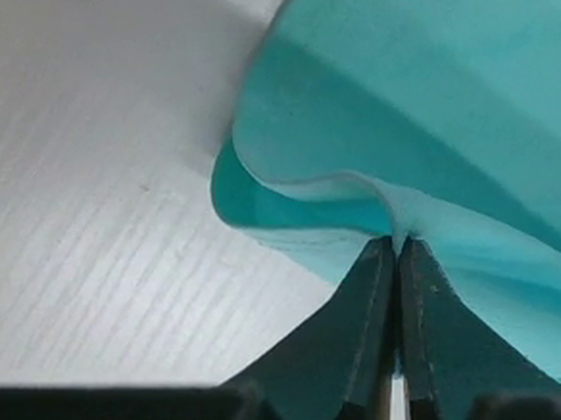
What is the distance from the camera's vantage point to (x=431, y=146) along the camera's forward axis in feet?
0.76

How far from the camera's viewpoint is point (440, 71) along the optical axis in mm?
224

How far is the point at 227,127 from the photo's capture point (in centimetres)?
21.8

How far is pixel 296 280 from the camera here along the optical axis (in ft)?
0.78

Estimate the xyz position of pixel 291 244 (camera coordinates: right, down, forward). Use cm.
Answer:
(0.4, 1.0, 22.6)

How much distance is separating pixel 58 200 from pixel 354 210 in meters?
0.08

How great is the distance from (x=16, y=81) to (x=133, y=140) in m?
0.03

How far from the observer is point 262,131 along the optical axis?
0.22m

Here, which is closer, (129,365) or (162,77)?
(162,77)

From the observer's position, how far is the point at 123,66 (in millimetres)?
207

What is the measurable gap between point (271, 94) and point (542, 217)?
103 mm

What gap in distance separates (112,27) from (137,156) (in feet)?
0.12

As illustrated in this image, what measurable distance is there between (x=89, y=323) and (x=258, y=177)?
0.07 metres

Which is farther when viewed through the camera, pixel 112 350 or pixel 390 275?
pixel 112 350

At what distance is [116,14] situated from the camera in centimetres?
20.2

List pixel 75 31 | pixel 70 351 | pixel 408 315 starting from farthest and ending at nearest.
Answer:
pixel 70 351, pixel 75 31, pixel 408 315

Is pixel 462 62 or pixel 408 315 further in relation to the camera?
pixel 462 62

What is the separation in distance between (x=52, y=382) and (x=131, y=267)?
0.138 feet

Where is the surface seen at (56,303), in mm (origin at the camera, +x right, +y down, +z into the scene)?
(-62, 26, 228)

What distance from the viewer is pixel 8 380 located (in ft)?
0.77

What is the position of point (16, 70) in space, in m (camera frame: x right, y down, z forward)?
(-0.067, -0.036, 0.203)

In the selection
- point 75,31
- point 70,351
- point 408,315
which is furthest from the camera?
point 70,351

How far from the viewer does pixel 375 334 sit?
0.313 ft
